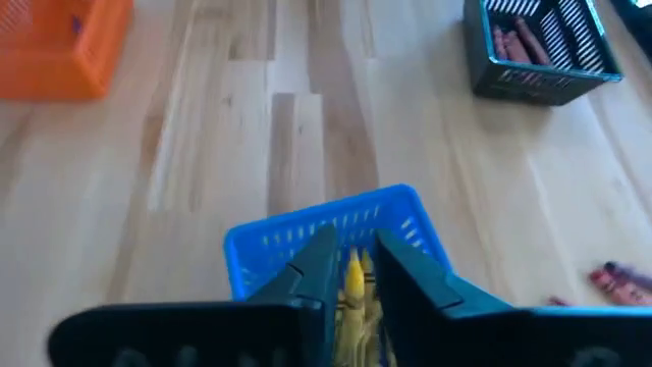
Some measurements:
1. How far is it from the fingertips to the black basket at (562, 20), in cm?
About 36.9 cm
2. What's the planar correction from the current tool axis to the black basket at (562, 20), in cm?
Right: 22.5 cm; up: 9.4 cm
